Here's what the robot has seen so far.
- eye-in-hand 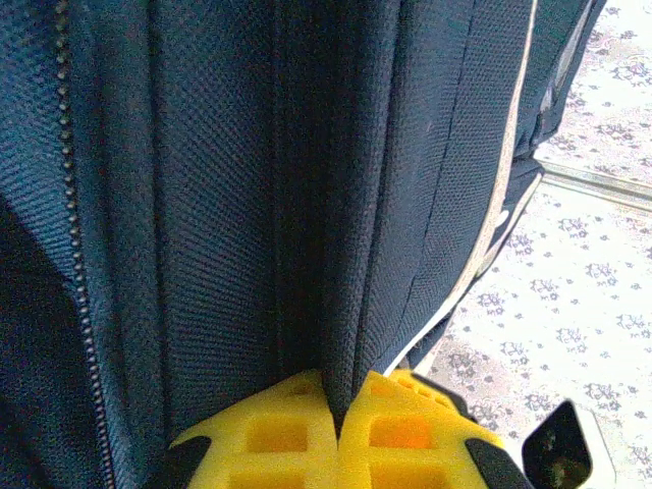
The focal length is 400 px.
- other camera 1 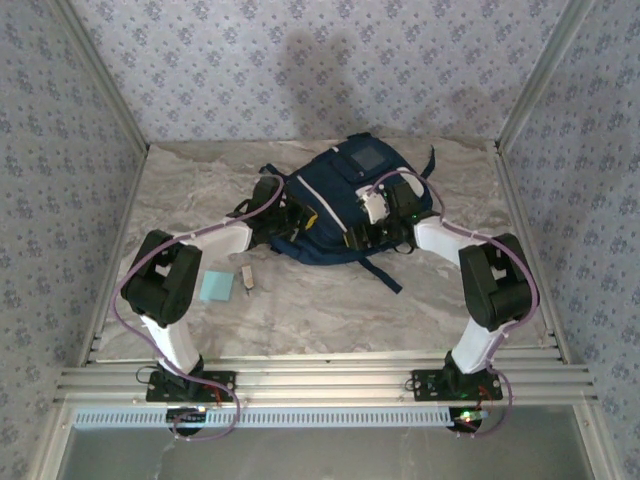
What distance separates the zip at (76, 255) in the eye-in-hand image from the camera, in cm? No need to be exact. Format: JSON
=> {"value_cm": 5}
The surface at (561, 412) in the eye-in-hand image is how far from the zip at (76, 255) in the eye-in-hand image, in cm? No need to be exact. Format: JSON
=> {"value_cm": 19}
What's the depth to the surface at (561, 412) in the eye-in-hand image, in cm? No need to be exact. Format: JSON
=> {"value_cm": 17}
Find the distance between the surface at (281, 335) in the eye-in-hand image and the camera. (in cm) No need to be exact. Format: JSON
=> {"value_cm": 8}
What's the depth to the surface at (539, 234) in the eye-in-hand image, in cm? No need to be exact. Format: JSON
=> {"value_cm": 68}
